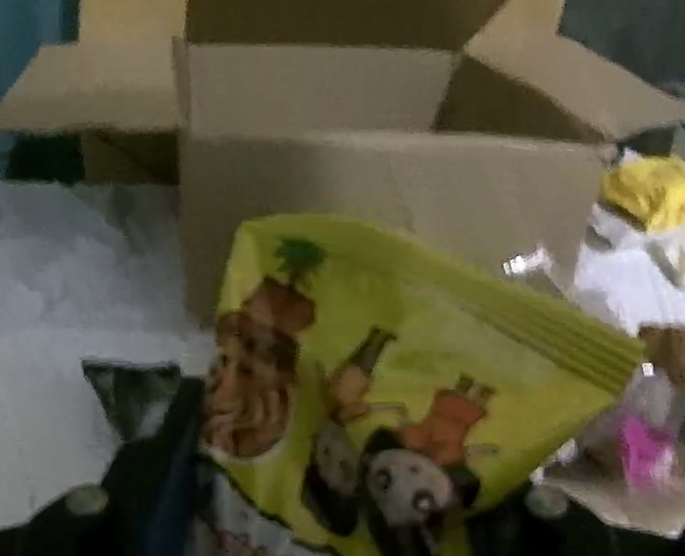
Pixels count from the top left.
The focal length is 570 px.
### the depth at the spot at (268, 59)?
Approx. 47.1 centimetres

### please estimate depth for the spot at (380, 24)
Approx. 45.1 centimetres

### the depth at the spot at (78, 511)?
Approx. 7.1 centimetres

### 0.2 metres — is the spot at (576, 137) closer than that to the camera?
Nope

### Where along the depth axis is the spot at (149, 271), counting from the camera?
Approx. 37.0 centimetres

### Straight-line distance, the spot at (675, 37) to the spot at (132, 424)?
Approx. 99.4 centimetres

